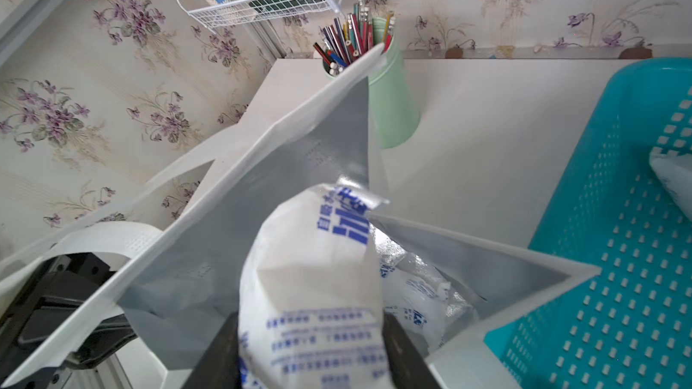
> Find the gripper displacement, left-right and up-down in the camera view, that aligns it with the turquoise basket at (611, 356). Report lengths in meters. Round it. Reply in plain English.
Needs 0.27 m to the right and 0.17 m down to point at the turquoise basket.
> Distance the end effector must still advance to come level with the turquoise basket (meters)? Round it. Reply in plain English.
About 0.10 m, forward only.
